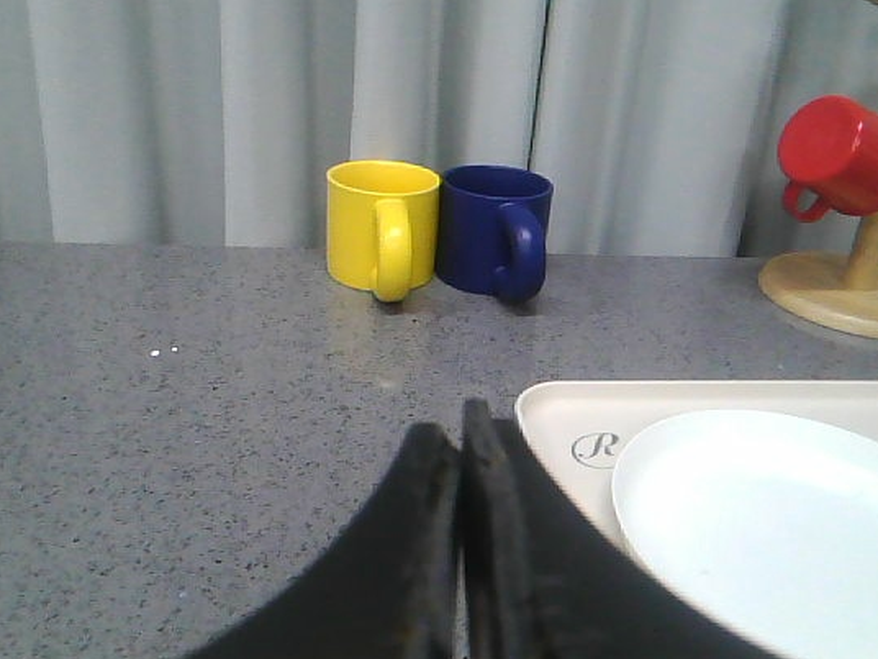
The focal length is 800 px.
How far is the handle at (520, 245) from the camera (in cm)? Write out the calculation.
True span ≈ 7.0 cm
Endpoints: (520, 205), (520, 300)
Span in pixels = 300 - 205 = 95 px
Depth = focal length × true span / span in pixels = 800 × 7.0 / 95 = 58.9 cm
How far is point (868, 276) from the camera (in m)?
0.65
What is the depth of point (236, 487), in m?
0.40
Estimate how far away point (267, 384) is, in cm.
48.8
